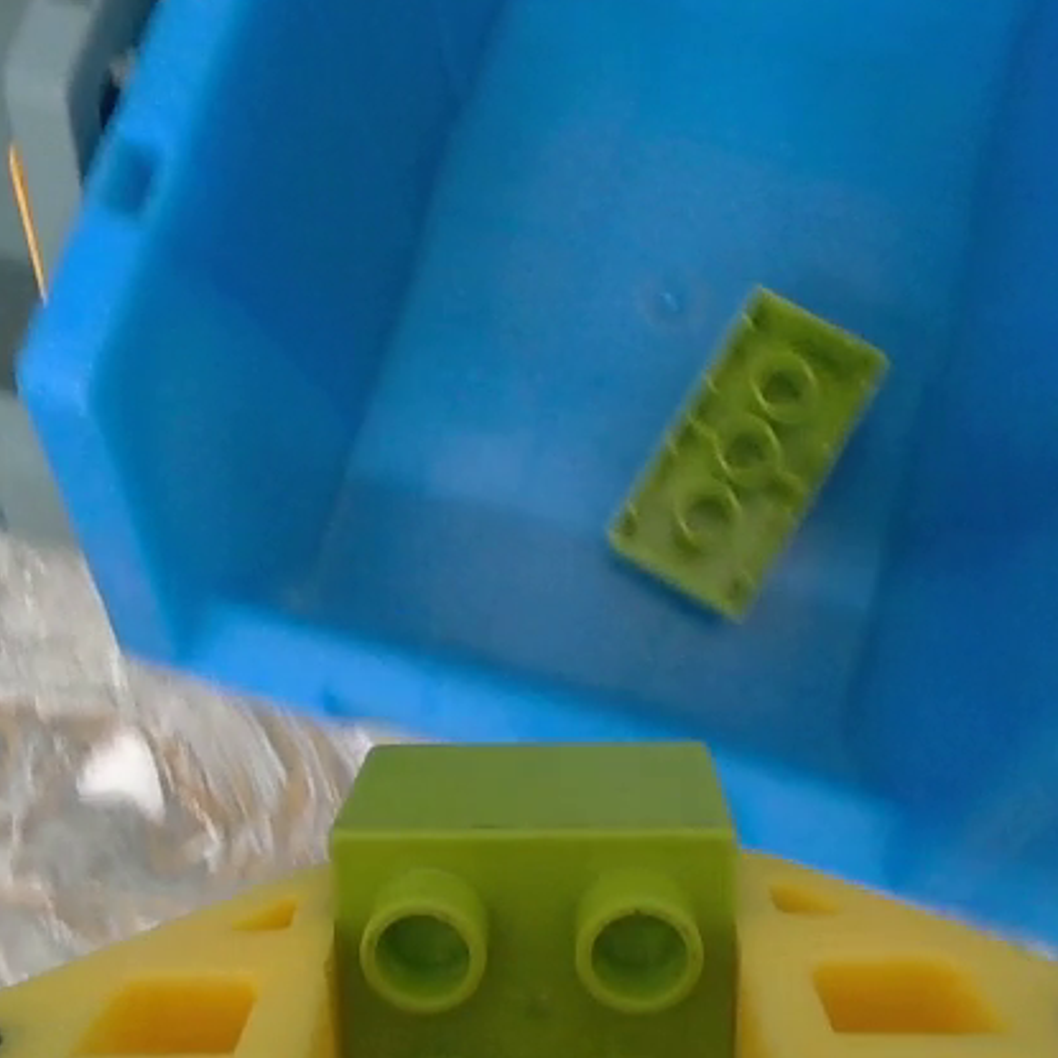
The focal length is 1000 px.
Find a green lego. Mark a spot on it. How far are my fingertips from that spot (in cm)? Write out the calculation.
Where the fingertips would meet: pixel (532, 910), depth: about 9.3 cm
Green lego: pixel (536, 964), depth: about 7.7 cm
Forward = object depth - fingertip depth = 7.7 - 9.3 = -1.6 cm
Right of the fingertips: about 0.0 cm
Down from the fingertips: about -0.2 cm
Total distance = sqrt(forward^2 + right^2 + down^2) = sqrt((-1.6)^2 + 0.0^2 + (-0.2)^2) = 1.6 cm
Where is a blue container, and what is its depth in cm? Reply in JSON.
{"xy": [447, 189], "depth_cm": 24.5}
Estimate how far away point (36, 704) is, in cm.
23.7
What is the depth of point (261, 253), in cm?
16.7
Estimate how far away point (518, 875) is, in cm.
7.6
